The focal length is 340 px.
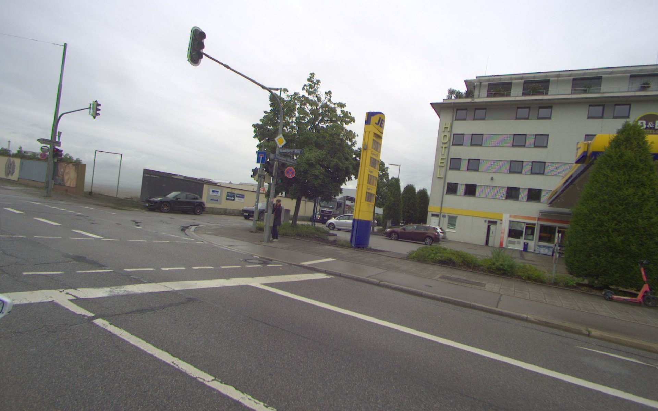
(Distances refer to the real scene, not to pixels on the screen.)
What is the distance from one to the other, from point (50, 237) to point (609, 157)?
1651cm

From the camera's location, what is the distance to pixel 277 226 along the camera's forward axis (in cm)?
1399

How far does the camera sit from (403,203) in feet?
135

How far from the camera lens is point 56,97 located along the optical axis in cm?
2655

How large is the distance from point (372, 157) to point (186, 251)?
29.0 feet

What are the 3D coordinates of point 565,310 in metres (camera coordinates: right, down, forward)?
(5.54, 2.17, 7.98)

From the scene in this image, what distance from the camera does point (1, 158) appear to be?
32.3 meters

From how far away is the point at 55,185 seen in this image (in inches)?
1063

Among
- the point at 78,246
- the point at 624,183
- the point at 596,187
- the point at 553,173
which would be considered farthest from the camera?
the point at 553,173

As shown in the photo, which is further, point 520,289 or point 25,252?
point 520,289

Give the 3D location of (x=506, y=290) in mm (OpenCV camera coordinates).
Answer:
(4940, 2043, 9505)

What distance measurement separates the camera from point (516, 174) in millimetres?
35233

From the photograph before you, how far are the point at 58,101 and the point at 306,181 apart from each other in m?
24.1

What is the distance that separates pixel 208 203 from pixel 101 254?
2544 cm

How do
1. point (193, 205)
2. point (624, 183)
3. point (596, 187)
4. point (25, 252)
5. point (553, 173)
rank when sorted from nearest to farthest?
point (25, 252) → point (624, 183) → point (596, 187) → point (193, 205) → point (553, 173)

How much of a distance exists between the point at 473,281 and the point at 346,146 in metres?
11.2

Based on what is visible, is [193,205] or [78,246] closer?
[78,246]

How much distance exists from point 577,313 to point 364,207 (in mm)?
8551

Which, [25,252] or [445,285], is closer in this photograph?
[25,252]

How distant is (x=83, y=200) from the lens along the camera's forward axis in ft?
78.8

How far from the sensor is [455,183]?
38206 mm

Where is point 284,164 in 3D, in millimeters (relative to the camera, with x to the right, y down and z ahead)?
(-2202, -2355, 16407)

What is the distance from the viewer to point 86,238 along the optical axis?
922cm
